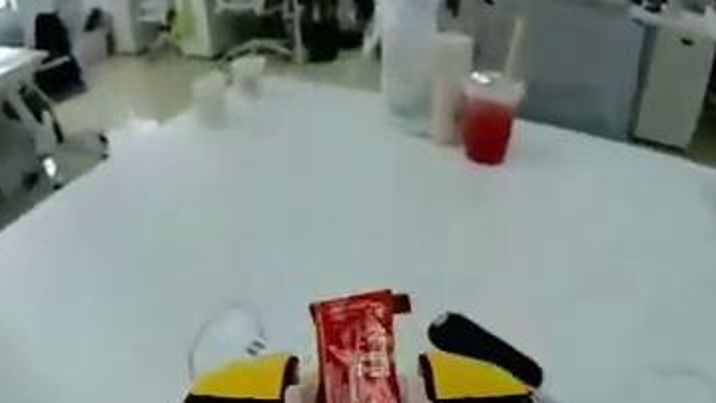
> Right or left: which direction should I push the red drink cup to widen its gap from the photo's centre line?
right
> Would the red drink cup be left of centre in a horizontally flipped copy of this image?
yes
